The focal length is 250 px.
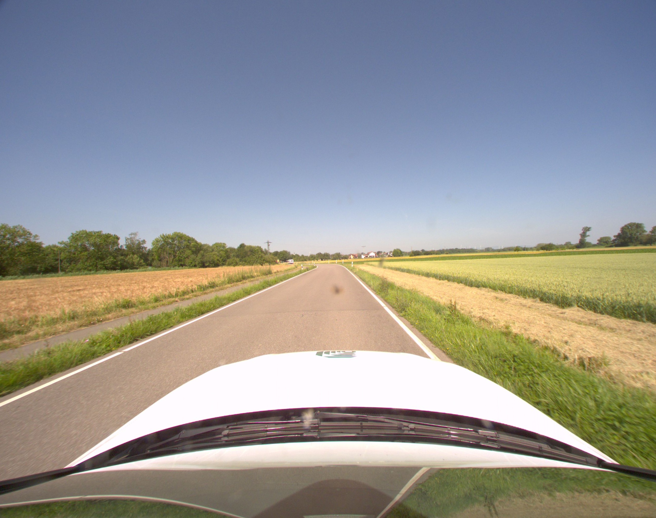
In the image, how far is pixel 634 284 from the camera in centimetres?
1018

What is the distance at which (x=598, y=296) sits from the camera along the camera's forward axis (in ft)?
25.7

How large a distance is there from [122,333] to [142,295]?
8.36 metres

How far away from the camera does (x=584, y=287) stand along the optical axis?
32.1 feet

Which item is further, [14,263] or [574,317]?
[14,263]

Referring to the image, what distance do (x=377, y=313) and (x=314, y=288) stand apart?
6.34 metres

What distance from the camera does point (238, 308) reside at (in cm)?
832

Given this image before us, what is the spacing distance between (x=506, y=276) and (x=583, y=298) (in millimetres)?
6590

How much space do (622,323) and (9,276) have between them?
94.7 metres

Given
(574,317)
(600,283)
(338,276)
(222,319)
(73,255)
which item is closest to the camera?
(222,319)

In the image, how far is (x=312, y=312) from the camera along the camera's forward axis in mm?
6999

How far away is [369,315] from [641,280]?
49.7 ft

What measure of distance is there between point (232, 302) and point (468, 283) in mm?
13893

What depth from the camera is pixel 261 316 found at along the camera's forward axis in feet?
22.8

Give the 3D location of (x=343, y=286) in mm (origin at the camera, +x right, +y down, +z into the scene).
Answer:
(579, 1558, 13243)

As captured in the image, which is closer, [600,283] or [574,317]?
[574,317]

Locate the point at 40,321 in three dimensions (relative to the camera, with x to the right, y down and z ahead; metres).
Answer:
(-9.39, 2.03, 7.89)

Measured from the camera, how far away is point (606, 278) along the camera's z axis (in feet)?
44.0

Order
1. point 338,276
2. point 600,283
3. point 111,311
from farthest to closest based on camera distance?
1. point 338,276
2. point 600,283
3. point 111,311

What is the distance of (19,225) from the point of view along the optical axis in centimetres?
6242

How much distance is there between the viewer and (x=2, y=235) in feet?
198

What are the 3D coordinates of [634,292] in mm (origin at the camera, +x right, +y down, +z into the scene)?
(9659, 1108, 7848)

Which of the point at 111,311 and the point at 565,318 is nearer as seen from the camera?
the point at 565,318
